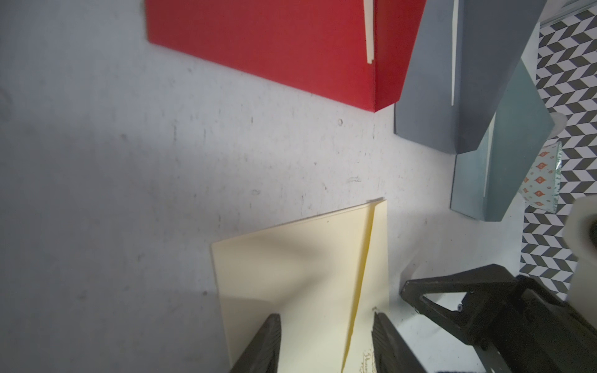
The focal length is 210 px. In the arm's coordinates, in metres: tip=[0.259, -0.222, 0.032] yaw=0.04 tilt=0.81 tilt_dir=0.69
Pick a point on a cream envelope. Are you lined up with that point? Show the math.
Cream envelope: at (305, 269)
Spot straight below the gripper: (296, 303)
Offset right in the image ≈ 0.006 m
Offset up in the image ≈ 0.016 m
Image right, in the arm's axes = (cos(yaw), sin(yaw)) = (cos(0.04), sin(0.04)) = (0.999, 0.040)
Image up, in the arm's axes = (-sin(yaw), cos(yaw)) = (-0.040, 0.999)
Move = offset right * image right + offset up * image up = 0.006 * (0.999, 0.040) + 0.016 * (-0.040, 0.999) = (0.005, 0.016) m
New position = tip + move = (0.259, -0.222) + (0.005, 0.016) = (0.264, -0.206) m
Distance to move = sqrt(0.005^2 + 0.016^2) = 0.017 m
Lined up (within 0.02 m)? 0.017 < 0.02, so yes
